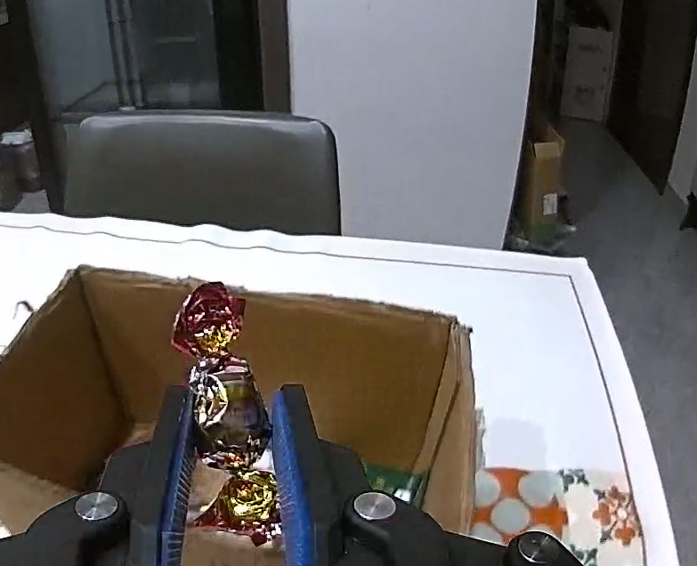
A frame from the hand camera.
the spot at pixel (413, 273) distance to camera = 23.2 in
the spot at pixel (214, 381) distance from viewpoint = 4.8 in
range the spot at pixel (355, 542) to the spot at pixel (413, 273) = 20.3 in
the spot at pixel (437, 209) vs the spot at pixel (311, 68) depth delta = 8.3 in
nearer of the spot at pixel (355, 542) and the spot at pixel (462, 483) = the spot at pixel (355, 542)
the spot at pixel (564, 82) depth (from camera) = 122.8 in
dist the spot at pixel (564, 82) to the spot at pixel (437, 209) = 88.7 in
